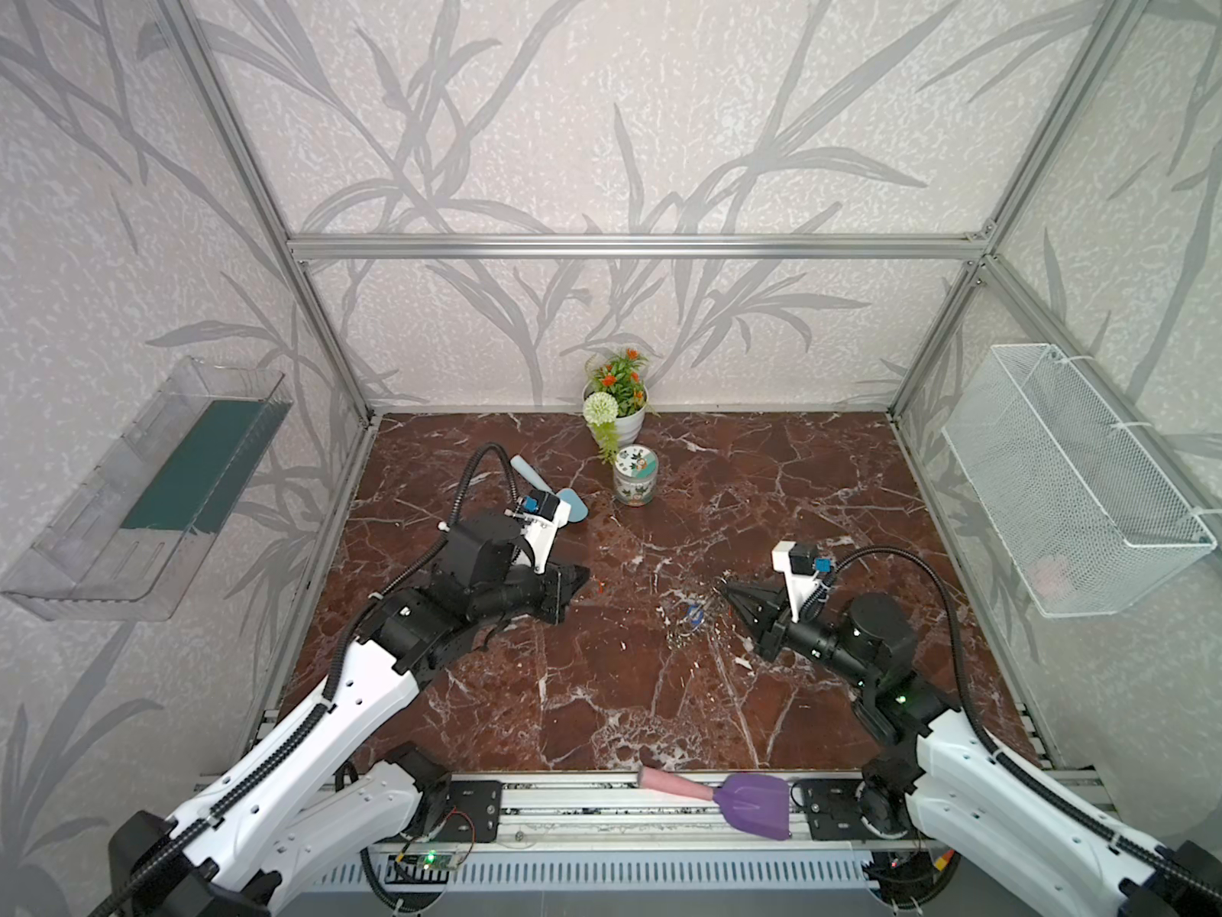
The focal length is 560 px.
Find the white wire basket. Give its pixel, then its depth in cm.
(1084, 533), 78.3 cm
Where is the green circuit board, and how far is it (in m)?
(431, 866), 0.716 m
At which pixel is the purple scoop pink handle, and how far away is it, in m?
(758, 804), 0.753 m
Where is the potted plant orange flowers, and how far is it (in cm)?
(615, 396), 106.5 cm
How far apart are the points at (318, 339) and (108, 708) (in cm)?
68.1
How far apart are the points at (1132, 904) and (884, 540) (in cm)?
65.9
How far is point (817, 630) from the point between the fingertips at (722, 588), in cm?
13.2
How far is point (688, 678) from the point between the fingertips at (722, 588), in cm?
19.9
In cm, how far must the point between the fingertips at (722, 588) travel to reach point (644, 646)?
21.2
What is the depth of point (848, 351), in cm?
118.1
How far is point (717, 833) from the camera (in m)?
0.739
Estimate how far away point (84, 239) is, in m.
0.617
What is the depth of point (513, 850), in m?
0.729
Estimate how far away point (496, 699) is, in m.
0.850
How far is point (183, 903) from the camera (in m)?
0.366
